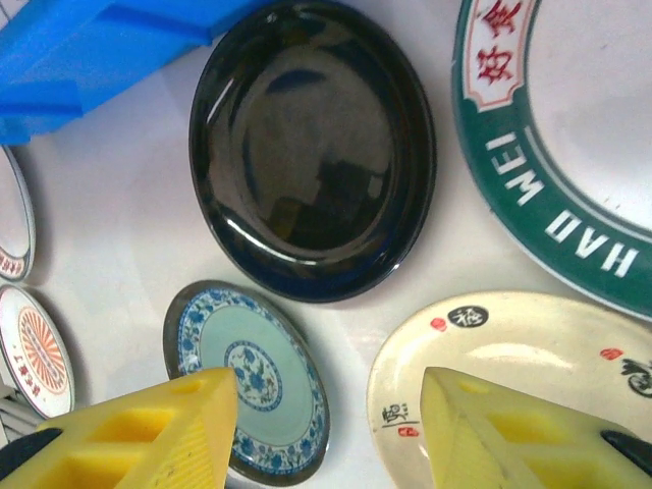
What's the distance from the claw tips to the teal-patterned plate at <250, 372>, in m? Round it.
Something like 0.20m.
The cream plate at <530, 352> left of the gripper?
No
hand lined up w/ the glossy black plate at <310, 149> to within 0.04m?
Yes
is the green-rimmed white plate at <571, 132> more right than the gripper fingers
Yes
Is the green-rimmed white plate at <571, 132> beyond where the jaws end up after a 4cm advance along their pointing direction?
Yes
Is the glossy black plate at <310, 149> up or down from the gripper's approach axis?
To aim directly at the glossy black plate at <310, 149>, the end effector must shift, in its own frame, up.
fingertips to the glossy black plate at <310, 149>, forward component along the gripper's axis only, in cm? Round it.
Roughly 14cm ahead of the tips.
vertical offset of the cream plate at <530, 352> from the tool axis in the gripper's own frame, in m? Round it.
The up/down move of the end effector in its own frame that lines it up with the cream plate at <530, 352> is 0.05m down.
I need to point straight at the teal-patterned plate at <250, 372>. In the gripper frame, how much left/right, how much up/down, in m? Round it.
The in-plane displacement from the gripper axis to the teal-patterned plate at <250, 372> amounts to 0.05m to the left and 0.14m down.
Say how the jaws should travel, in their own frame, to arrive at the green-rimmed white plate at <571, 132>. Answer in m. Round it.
The gripper should go 0.09m to the right, 0.04m up and 0.08m forward.
